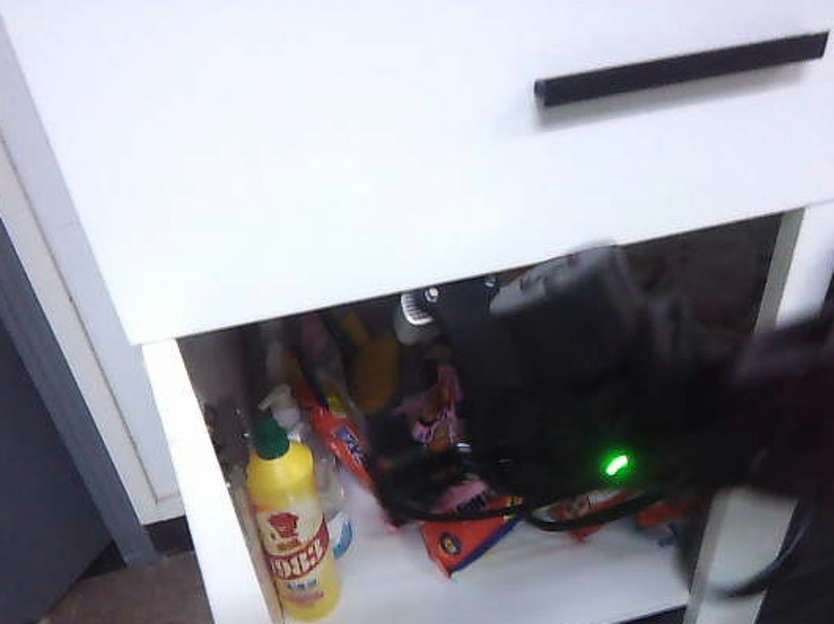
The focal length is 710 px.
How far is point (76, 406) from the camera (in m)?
1.18
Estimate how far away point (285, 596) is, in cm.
67.5
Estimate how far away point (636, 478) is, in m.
0.32
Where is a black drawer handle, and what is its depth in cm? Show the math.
Pixel: (656, 73)
Endpoints: (535, 94), (825, 45)
Size in pixels = sqrt((825 - 535)**2 + (94 - 45)**2) = 294 px
Actual size ~ 15.0 cm
Depth = focal length * actual size / size in pixels = 710 * 15.0 / 294 = 36.2 cm
